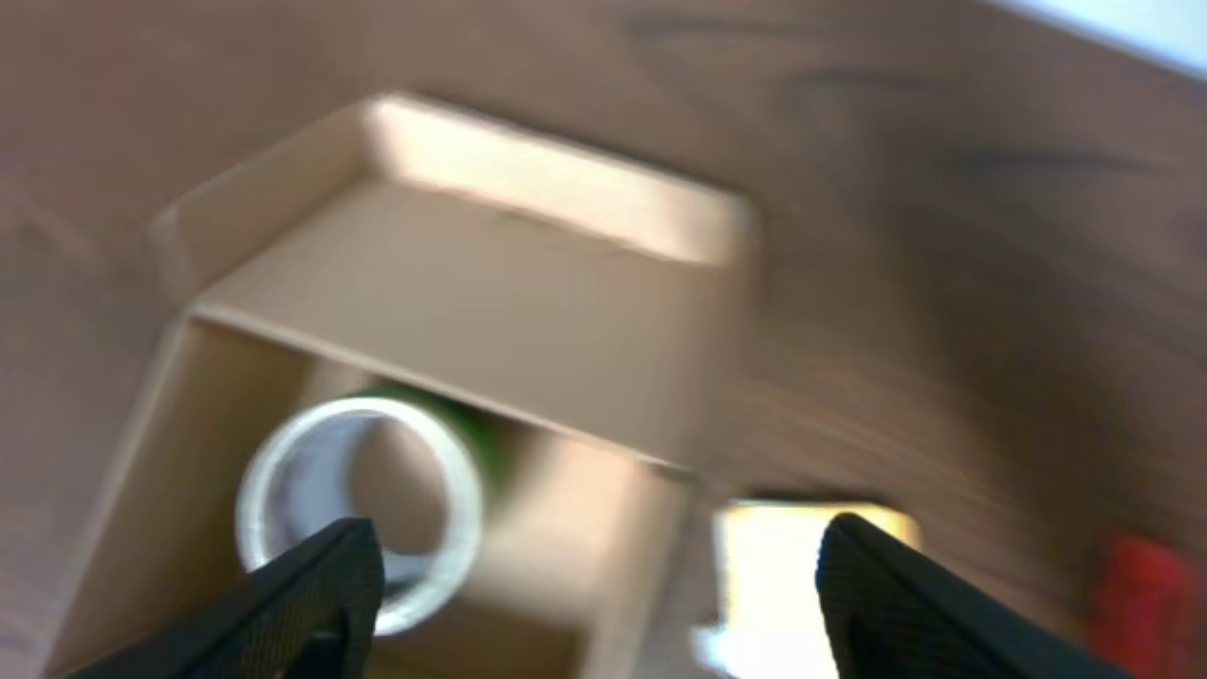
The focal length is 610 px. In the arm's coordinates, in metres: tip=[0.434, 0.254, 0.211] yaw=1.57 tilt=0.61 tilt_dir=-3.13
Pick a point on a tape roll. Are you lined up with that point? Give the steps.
Tape roll: pixel (295, 491)
Going straight down, the gripper lands at: (605, 485)
Offset right in the picture ≈ -0.136 m
Offset up in the picture ≈ -0.002 m
Picture right, in the arm's axes = (cos(yaw), sin(yaw)) = (cos(1.57), sin(1.57)) = (0.001, 1.000)
Picture up, in the arm's axes = (-sin(yaw), cos(yaw)) = (-1.000, 0.001)
Move = offset right × picture right + offset up × picture up = -0.136 × (0.001, 1.000) + (-0.002) × (-1.000, 0.001) = (0.002, -0.136) m
Goal = tip + move = (0.434, 0.254) + (0.002, -0.136) = (0.436, 0.118) m
Distance to move = √(0.002² + (-0.136)²) = 0.136 m
Lined up (within 0.02 m)? 0.136 ≥ 0.02, so no
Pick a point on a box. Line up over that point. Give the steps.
Box: pixel (434, 251)
Going straight down, the gripper lands at: (605, 485)
Offset right in the picture ≈ -0.083 m
Offset up in the picture ≈ 0.113 m
Picture right, in the arm's axes = (cos(yaw), sin(yaw)) = (cos(1.57), sin(1.57)) = (0.001, 1.000)
Picture up, in the arm's axes = (-sin(yaw), cos(yaw)) = (-1.000, 0.001)
Move = offset right × picture right + offset up × picture up = -0.083 × (0.001, 1.000) + 0.113 × (-1.000, 0.001) = (-0.113, -0.083) m
Goal = tip + move = (0.434, 0.254) + (-0.113, -0.083) = (0.321, 0.171) m
Distance to move = √((-0.113)² + (-0.083)²) = 0.140 m
Lined up before the move (within 0.02 m)? 0.140 ≥ 0.02, so no
